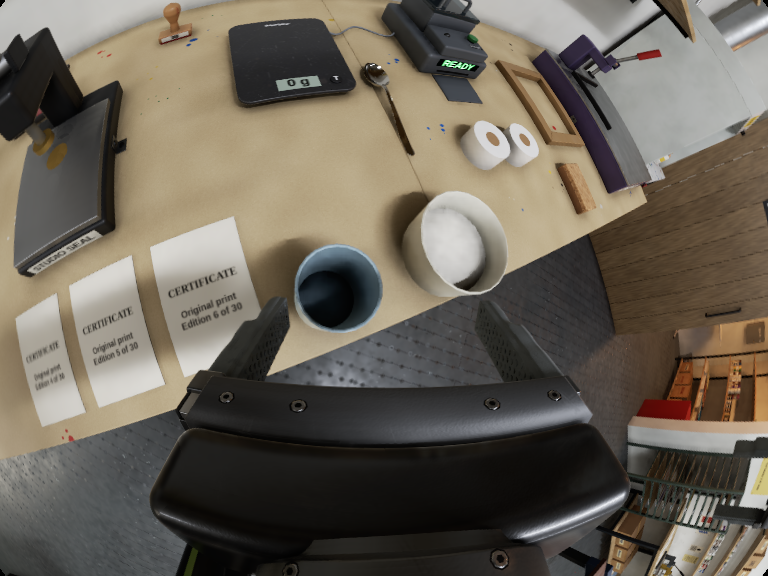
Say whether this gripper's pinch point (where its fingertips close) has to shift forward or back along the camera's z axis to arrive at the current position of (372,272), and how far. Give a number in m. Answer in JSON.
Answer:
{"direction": "forward", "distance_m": 0.080}

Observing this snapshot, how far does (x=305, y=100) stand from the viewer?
32.8 centimetres

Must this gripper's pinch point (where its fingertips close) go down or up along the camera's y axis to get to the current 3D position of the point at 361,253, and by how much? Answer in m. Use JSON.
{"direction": "up", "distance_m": 0.044}

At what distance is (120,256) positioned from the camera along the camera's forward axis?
222 millimetres

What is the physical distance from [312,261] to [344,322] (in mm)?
79

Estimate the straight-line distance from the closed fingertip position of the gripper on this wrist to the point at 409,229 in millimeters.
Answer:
183

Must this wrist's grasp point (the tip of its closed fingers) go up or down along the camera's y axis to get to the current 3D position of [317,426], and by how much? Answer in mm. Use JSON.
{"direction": "down", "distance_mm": 17}

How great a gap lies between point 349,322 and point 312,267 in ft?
0.208

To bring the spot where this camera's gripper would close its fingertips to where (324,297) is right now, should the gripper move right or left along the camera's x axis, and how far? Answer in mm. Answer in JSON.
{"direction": "left", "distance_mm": 62}

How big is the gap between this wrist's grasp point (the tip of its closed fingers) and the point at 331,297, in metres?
0.146

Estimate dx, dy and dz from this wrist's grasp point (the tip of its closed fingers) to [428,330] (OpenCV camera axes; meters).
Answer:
(0.204, 0.180, 1.130)

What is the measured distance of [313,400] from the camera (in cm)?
6.9

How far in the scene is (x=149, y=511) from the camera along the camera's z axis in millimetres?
691

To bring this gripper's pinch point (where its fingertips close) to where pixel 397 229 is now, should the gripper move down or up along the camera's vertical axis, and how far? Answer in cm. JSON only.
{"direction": "up", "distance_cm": 8.6}

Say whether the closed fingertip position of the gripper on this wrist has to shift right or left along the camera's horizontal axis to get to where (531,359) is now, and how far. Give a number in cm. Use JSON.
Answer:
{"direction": "right", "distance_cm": 6.1}

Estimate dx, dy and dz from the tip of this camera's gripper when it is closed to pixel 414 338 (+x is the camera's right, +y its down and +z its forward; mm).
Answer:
(136, 211, 1100)

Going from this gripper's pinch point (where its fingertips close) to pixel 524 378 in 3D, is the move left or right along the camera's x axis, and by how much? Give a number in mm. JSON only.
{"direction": "right", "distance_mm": 58}

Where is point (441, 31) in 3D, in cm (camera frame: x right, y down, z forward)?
(10.2, -45.4, 35.7)

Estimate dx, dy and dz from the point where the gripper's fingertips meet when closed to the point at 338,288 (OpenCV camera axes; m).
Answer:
(-0.048, -0.015, 0.139)

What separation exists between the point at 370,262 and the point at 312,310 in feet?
0.306
